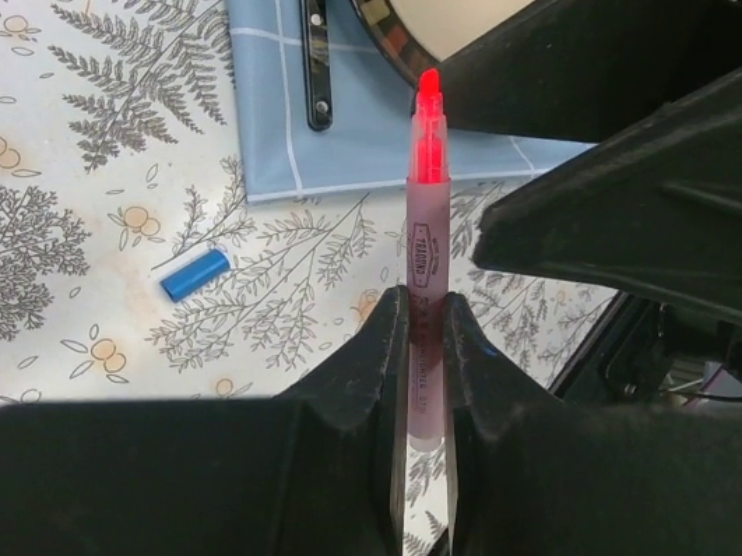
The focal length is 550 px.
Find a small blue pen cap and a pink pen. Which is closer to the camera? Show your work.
Small blue pen cap: at (192, 277), depth ≈ 25.8 cm
Pink pen: at (431, 179), depth ≈ 13.0 cm
Comparison: 13.0 < 25.8
Closer: pink pen
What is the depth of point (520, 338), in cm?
39.8
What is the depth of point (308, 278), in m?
0.301
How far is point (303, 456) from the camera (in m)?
0.042
